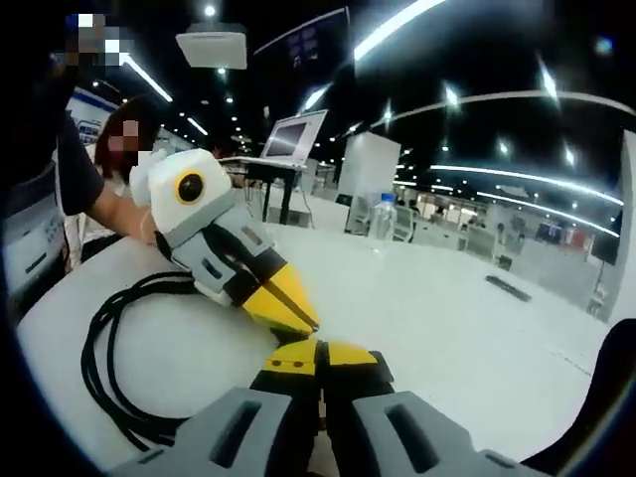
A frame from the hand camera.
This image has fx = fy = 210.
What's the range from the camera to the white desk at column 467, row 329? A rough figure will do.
approximately 20 cm
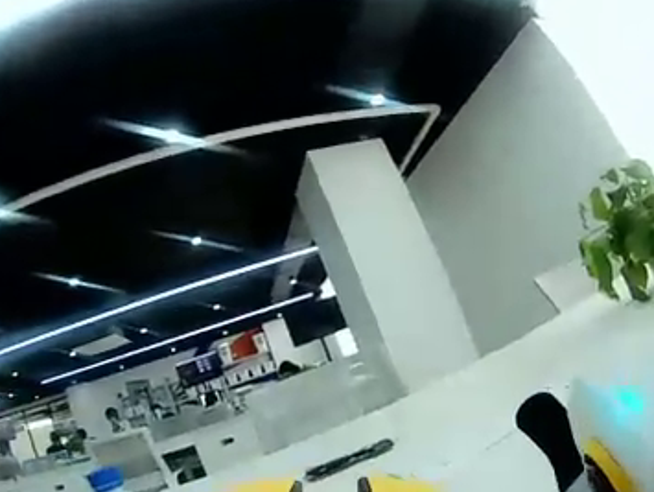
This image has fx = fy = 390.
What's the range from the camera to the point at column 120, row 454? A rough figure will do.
approximately 178 cm
